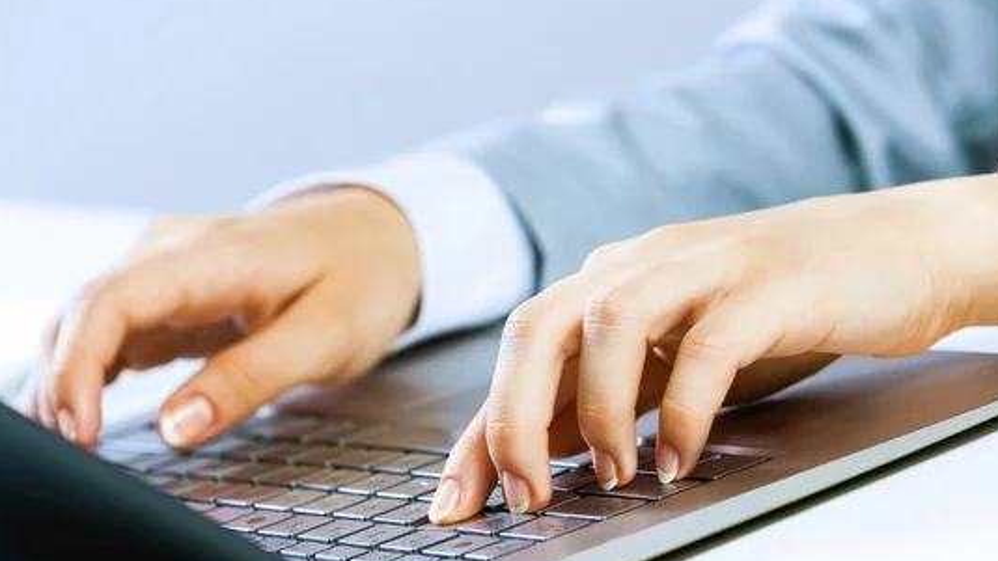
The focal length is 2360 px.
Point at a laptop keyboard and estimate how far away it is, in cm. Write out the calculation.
Location: (374, 494)
Edges: (99, 450), (760, 461)
Size in pixels = sqrt((760 - 99)**2 + (461 - 450)**2) = 661 px
Actual size ~ 24.0 cm
Distance from the camera = focal length * actual size / size in pixels = 2360 * 24.0 / 661 = 85.7 cm
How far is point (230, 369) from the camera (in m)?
1.019
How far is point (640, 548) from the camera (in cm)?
75.1
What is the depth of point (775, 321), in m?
0.829
